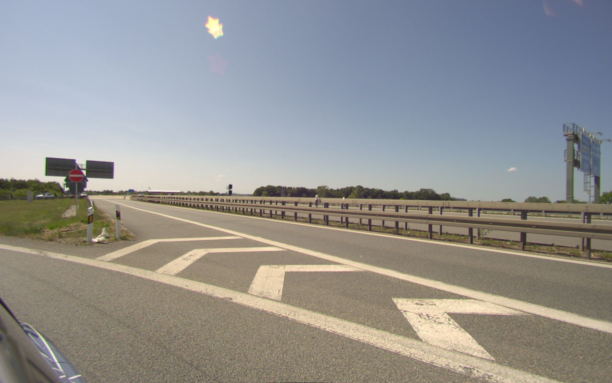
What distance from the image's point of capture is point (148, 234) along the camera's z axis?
1097 cm

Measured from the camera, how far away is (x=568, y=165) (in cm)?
3615

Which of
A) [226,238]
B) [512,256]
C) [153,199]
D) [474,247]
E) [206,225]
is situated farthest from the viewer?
[153,199]

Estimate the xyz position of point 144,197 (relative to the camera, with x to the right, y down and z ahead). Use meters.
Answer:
(-26.51, 1.08, 53.87)

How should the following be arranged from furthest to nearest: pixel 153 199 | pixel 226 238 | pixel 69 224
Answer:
pixel 153 199 → pixel 69 224 → pixel 226 238

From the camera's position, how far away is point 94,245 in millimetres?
9011

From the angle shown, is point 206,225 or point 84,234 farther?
point 206,225

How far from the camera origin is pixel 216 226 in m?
13.3

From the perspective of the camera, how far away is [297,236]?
10.0 meters

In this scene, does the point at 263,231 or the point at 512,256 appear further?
the point at 263,231

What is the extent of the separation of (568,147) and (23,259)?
4725cm

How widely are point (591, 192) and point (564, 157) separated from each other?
1527 centimetres

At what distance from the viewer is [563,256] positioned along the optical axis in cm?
709

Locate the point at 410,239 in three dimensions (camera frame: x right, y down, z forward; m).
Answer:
(3.24, 1.42, 9.42)

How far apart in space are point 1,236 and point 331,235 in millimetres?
12496

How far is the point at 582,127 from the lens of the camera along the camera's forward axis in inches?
1443

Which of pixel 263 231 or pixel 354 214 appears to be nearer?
pixel 263 231

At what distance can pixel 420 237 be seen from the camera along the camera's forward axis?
10599mm

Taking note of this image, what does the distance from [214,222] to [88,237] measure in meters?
5.53

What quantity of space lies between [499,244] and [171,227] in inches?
458

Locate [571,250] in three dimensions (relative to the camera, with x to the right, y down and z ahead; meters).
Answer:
(7.08, 1.51, 8.33)

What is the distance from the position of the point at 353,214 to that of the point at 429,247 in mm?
4861

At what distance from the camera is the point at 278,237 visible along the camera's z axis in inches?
385
